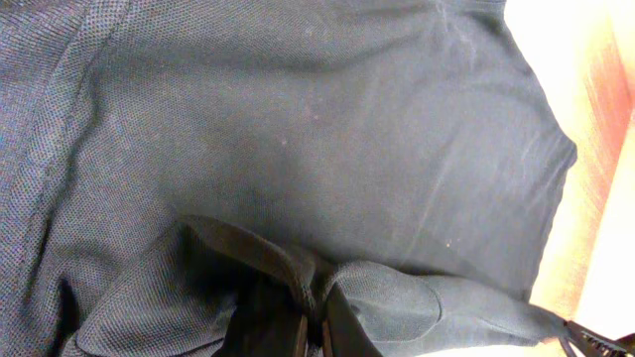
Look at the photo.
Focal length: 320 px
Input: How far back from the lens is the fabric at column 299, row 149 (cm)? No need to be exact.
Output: 18
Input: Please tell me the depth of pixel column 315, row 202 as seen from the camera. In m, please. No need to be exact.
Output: 0.19
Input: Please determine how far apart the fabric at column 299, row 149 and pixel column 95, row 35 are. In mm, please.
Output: 100
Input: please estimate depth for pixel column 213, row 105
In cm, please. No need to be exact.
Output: 15
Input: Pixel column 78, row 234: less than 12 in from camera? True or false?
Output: true
